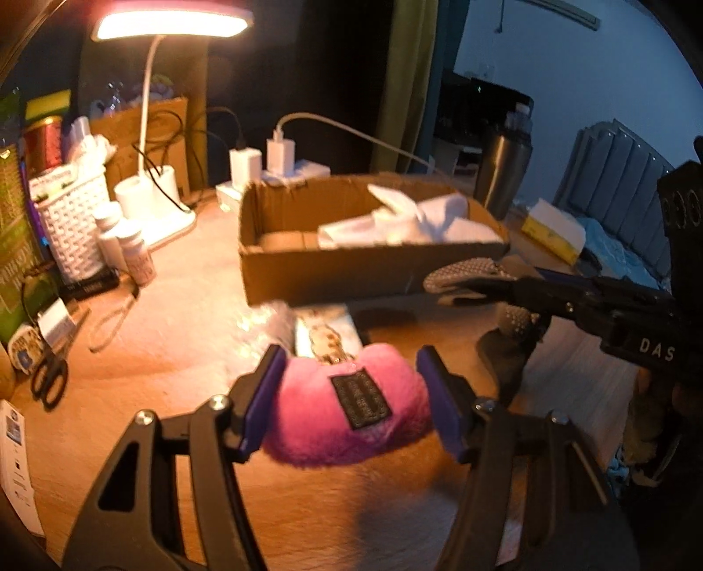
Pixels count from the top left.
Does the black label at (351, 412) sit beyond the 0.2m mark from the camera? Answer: No
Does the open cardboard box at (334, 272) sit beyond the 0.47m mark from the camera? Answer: No
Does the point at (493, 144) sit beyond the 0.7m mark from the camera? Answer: No
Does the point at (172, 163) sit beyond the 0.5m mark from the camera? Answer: No
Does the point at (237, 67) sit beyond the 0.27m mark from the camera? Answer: Yes
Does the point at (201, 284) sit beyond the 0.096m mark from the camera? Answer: Yes
